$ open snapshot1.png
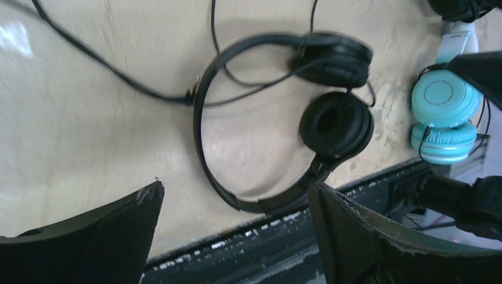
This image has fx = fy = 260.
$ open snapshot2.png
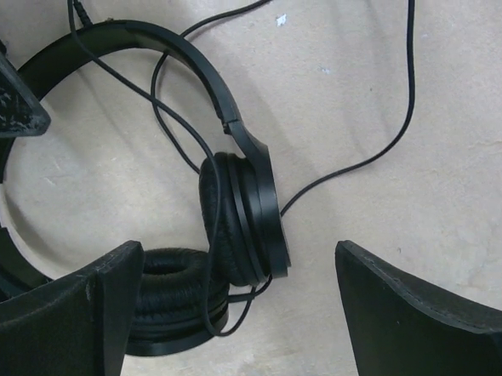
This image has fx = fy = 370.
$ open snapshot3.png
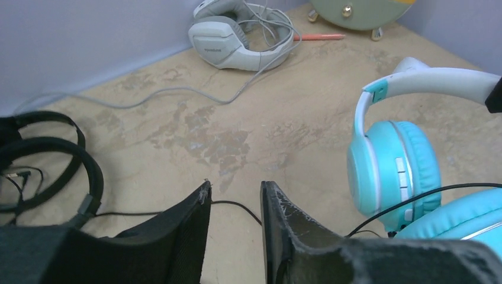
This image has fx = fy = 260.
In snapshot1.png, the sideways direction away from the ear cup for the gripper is left.
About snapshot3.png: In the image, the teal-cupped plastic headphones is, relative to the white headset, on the right.
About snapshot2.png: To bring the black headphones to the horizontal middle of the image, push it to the right.
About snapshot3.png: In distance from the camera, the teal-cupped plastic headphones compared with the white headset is closer.
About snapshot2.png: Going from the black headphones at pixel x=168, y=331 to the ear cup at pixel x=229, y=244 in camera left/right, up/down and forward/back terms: 2.8 centimeters right, 4.1 centimeters up and 0.7 centimeters back.
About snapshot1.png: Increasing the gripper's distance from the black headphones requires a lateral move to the left.
